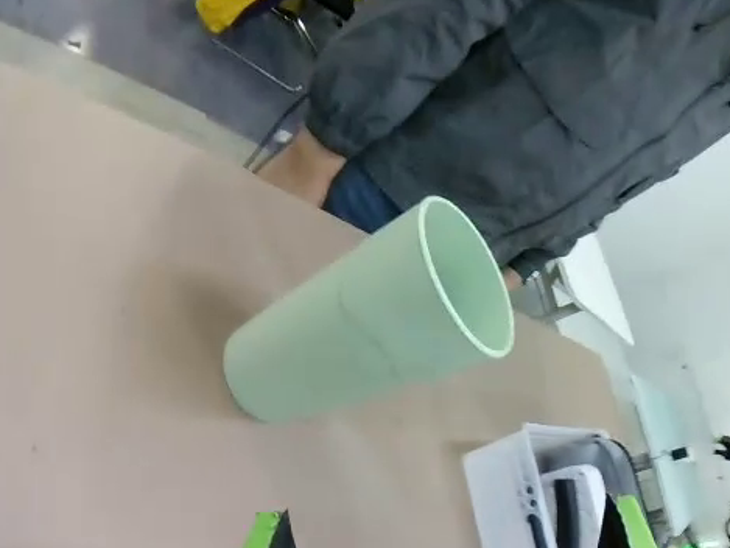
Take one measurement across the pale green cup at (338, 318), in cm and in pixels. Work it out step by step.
Real size ~ 17.1 cm
Edge pixels: (225, 355), (497, 267)
Size in pixels = sqrt((497 - 225)**2 + (355 - 267)**2) = 286 px
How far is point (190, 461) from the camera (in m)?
0.295
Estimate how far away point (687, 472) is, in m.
2.308
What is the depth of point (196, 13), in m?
1.749
